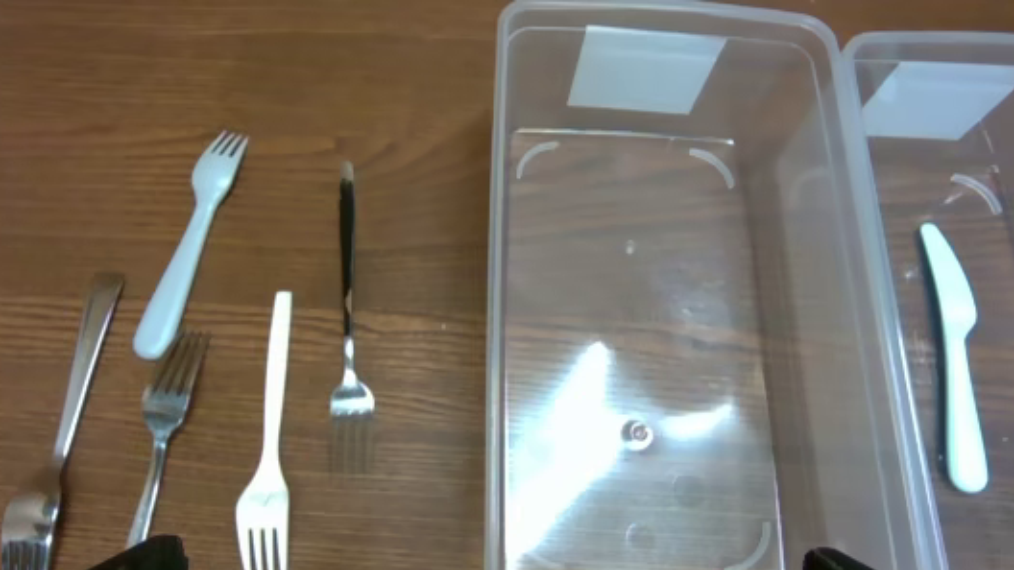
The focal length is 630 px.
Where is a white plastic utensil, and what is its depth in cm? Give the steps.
Location: (957, 300)
Edge pixels: (944, 236), (973, 492)
Apparent size = sqrt((973 - 944)**2 + (492 - 236)**2) = 258 px
Real size ~ 16.6 cm
Distance = focal length * real size / apparent size = 630 * 16.6 / 258 = 40.5 cm
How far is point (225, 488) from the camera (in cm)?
34.1
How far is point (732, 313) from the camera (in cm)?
39.1
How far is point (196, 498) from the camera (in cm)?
33.9
